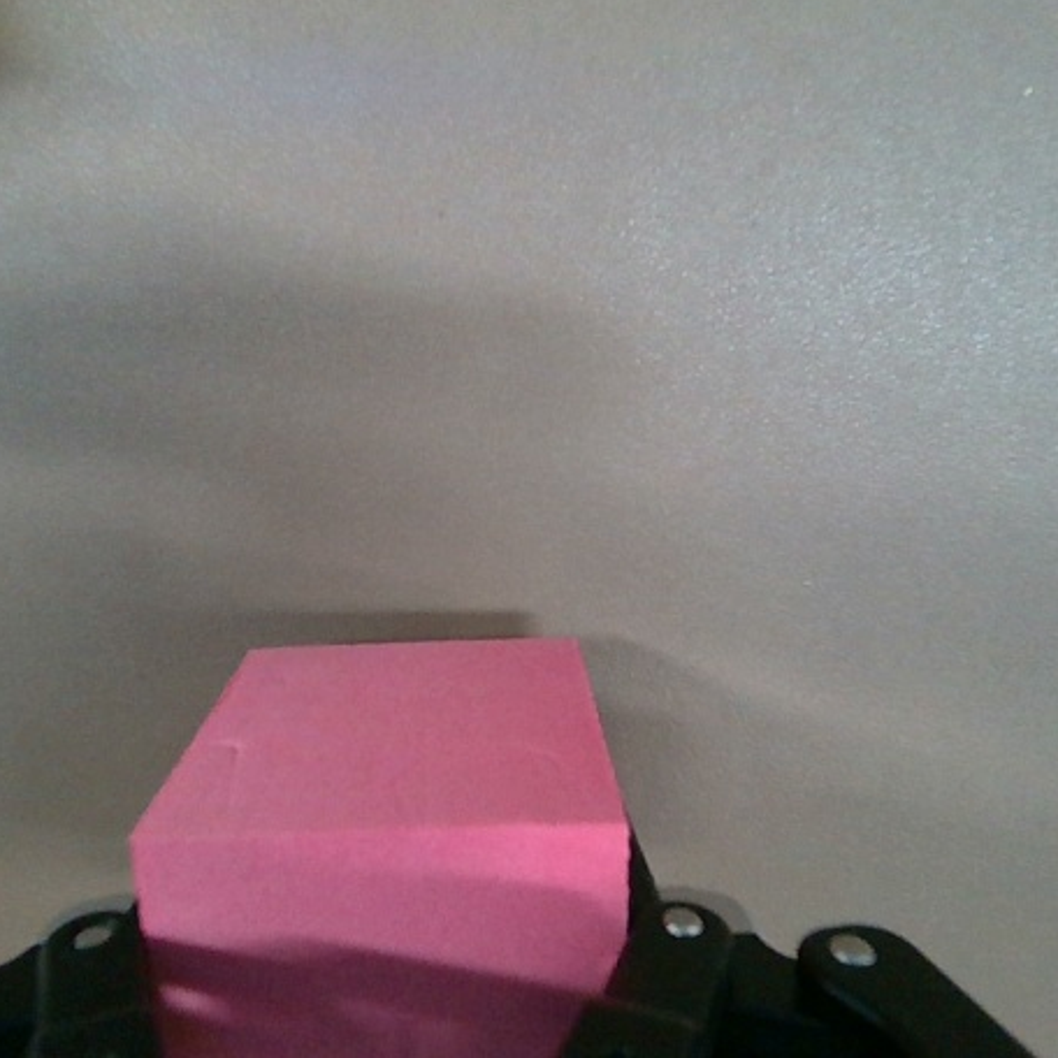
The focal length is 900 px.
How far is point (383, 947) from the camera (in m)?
0.108
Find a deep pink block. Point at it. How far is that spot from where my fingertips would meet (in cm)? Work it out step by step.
Where the fingertips would meet: at (415, 831), depth ≈ 16.4 cm
Deep pink block: at (383, 843), depth ≈ 10.5 cm
Ahead = object depth - fingertip depth = 10.5 - 16.4 = -5.9 cm
Right of the fingertips ≈ 0.0 cm
Down from the fingertips ≈ -2.0 cm
Distance = √(ahead² + right² + down²) = √((-5.9)² + 0.0² + (-2.0)²) = 6.2 cm
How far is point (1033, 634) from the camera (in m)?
0.172
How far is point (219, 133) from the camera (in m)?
0.162
